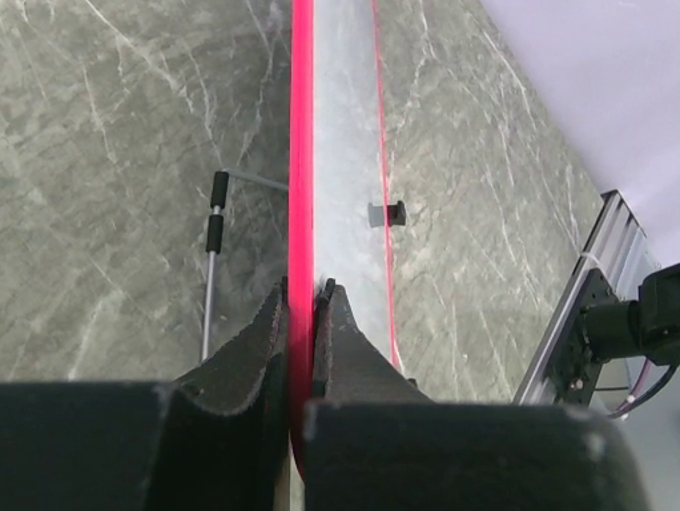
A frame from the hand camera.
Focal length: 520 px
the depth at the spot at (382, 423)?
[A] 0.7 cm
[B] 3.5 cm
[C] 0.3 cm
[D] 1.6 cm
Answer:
B
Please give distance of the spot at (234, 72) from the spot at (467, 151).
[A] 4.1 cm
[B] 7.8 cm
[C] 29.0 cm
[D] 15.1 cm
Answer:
C
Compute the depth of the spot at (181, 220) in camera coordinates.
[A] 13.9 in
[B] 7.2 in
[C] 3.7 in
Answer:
A
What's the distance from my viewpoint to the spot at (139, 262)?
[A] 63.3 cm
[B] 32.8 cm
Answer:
B
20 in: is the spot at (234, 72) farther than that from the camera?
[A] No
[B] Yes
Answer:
A
